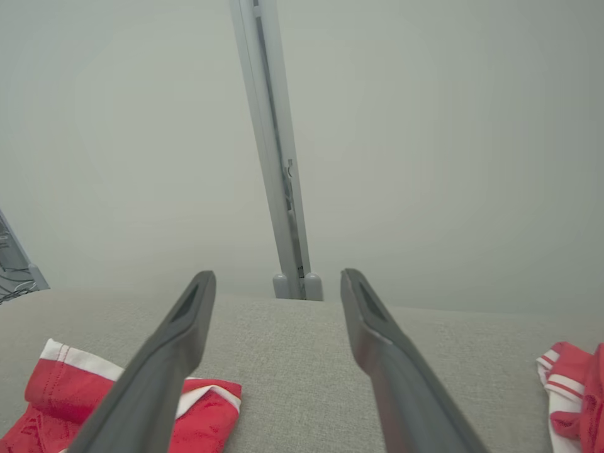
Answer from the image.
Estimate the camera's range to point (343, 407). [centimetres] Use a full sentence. Looking through the camera, point (343, 407) is about 25.4 cm away.
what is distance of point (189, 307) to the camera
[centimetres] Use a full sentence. From where the picture was taken, point (189, 307) is about 8.7 cm away.
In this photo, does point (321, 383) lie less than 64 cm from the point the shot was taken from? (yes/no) Yes
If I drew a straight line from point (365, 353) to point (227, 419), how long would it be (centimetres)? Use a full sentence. In the real scene, point (365, 353) and point (227, 419) are separated by 20.0 cm, point to point.
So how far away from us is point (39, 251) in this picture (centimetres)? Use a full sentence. Seen from the camera, point (39, 251) lies at a depth of 85.4 cm.
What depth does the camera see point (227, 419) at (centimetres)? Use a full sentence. Point (227, 419) appears at a camera distance of 23.0 cm.
